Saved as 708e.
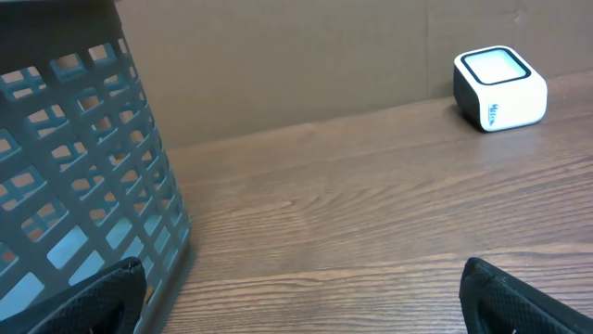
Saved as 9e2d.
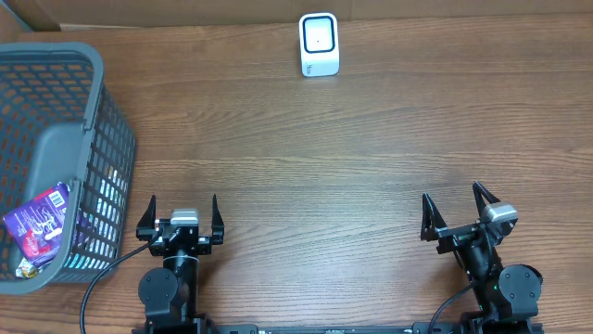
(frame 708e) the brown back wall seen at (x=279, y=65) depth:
595 mm
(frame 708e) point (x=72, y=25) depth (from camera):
201 mm
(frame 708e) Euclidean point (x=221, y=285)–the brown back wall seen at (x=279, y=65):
432 mm
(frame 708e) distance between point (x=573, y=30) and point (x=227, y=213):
651 mm
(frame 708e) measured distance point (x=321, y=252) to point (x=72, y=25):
287 mm
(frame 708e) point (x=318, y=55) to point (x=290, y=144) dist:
183 mm
